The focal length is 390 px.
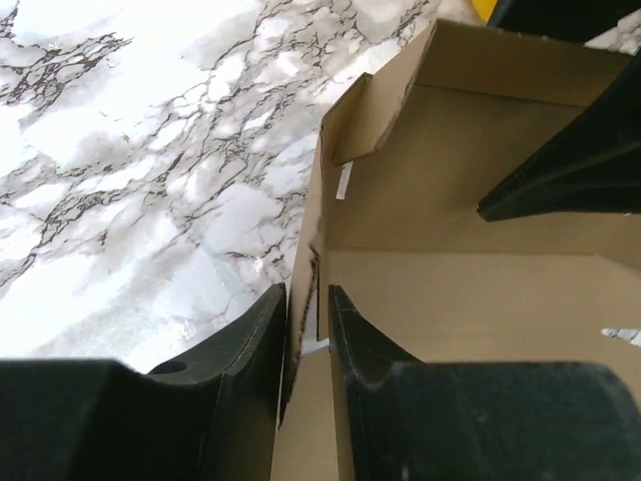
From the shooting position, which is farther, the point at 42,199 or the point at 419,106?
the point at 42,199

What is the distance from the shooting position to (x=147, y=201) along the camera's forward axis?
0.197m

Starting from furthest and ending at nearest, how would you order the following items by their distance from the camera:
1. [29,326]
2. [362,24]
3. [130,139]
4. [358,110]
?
[362,24] → [130,139] → [29,326] → [358,110]

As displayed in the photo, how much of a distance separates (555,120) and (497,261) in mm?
83

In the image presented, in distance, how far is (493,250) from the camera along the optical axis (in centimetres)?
22.2

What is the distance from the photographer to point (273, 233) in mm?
208

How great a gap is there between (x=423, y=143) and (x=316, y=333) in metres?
0.103

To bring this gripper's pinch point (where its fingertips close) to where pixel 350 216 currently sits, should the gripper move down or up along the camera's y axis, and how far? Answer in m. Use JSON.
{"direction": "up", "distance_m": 0.033}

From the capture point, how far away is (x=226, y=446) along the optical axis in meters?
0.063

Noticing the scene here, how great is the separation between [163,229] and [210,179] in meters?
0.036

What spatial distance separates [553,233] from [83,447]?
0.242m

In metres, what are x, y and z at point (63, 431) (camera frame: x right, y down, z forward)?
(-0.020, 0.015, 0.030)

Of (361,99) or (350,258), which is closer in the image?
(361,99)

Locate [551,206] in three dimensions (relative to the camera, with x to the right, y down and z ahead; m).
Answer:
(0.090, -0.015, 0.154)

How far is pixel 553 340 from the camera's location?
213 mm

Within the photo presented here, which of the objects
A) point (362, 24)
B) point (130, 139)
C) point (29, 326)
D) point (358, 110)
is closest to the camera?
point (358, 110)

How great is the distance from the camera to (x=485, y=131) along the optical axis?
170 millimetres

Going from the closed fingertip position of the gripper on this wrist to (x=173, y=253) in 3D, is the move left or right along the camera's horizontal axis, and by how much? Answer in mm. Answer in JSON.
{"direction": "left", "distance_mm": 68}

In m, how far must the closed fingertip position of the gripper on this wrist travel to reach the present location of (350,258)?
0.065

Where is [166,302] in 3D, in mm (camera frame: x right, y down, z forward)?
(-75, 27, 188)

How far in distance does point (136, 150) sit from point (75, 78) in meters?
0.051

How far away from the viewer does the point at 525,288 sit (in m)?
0.221

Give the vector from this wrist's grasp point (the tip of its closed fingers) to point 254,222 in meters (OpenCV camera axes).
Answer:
(-0.030, -0.030, 0.058)

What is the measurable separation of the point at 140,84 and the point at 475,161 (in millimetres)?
179

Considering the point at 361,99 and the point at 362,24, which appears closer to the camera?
the point at 361,99

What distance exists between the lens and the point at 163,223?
7.72 inches

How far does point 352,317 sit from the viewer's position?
0.108 meters
